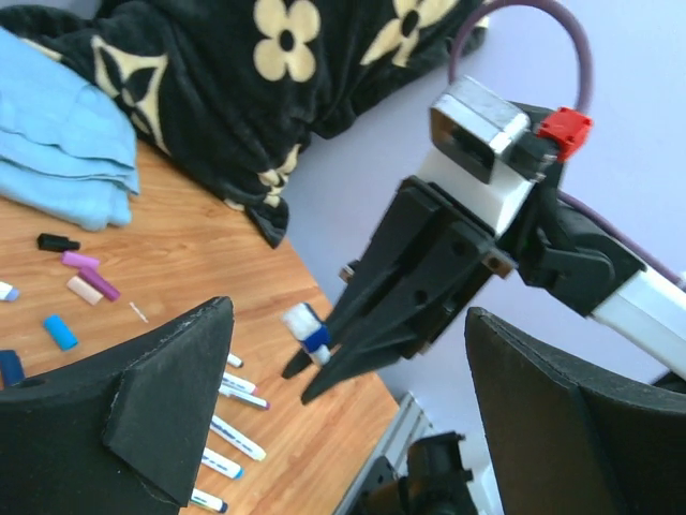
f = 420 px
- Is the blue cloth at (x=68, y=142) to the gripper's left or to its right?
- left
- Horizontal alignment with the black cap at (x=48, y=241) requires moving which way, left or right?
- left
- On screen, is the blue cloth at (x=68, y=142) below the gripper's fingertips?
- no
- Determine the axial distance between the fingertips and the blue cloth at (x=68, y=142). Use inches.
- 11.4 in
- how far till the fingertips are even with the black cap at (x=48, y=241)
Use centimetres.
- 17.1 cm
